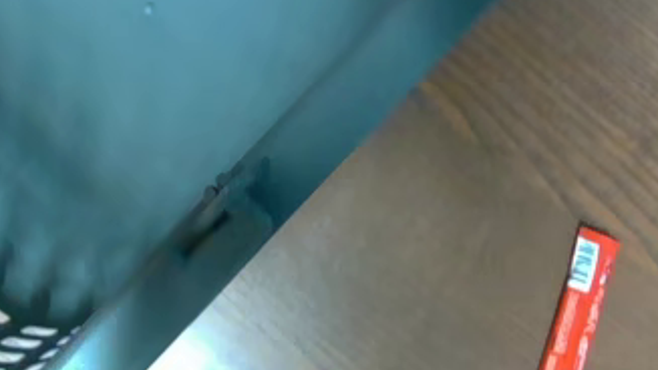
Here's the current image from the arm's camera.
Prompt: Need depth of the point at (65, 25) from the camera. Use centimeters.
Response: The depth is 41.5 centimeters.

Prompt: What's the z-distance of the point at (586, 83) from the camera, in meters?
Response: About 0.443 meters from the camera.

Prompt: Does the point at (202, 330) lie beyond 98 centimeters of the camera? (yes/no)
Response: no

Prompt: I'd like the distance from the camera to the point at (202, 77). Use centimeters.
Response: 41.8 centimeters from the camera.

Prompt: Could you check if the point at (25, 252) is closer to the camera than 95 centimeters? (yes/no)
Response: yes

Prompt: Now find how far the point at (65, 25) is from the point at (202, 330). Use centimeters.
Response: I get 21.1 centimeters.

